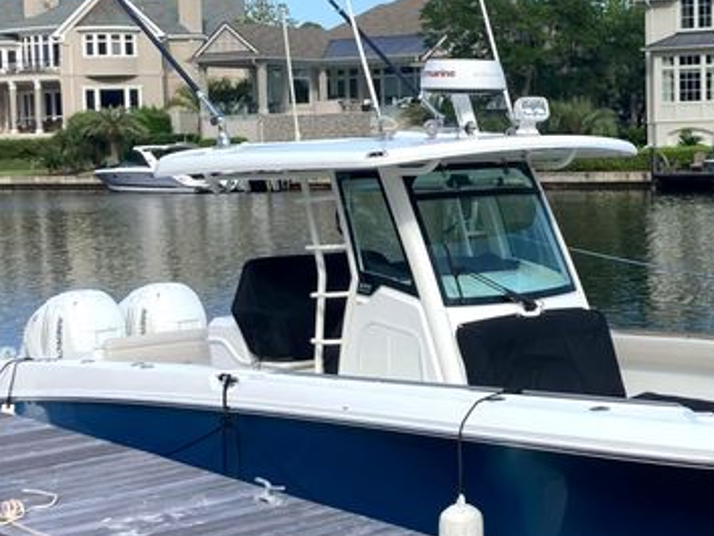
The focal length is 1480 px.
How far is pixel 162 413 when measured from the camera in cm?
976

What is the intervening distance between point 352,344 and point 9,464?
88.9 inches

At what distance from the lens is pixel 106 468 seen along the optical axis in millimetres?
9183

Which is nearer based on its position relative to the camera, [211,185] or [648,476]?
[648,476]

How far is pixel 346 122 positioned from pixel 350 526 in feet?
213

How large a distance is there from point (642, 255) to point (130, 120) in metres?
47.4

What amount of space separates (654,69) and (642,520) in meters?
57.4

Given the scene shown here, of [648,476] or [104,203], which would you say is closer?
[648,476]

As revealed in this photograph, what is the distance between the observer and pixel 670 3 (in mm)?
62294

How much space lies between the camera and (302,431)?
858cm

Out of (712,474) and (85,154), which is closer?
(712,474)

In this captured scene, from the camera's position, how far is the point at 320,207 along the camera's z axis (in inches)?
387

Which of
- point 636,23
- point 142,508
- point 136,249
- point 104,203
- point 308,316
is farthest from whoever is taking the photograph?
point 636,23

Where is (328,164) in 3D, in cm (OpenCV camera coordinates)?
(-16, -60, 870)

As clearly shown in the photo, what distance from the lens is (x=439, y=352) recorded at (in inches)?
336

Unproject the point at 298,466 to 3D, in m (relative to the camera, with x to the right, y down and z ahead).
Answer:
(-0.33, 1.15, 8.75)

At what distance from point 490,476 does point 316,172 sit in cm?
253

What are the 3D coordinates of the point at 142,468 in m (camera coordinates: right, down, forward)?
(-1.26, 1.20, 9.11)

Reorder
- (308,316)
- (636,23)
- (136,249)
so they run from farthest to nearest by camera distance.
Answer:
(636,23), (136,249), (308,316)

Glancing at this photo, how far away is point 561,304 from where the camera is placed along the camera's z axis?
8.93 meters

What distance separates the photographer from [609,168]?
54730mm

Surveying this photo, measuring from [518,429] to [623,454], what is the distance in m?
0.60

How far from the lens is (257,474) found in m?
9.08
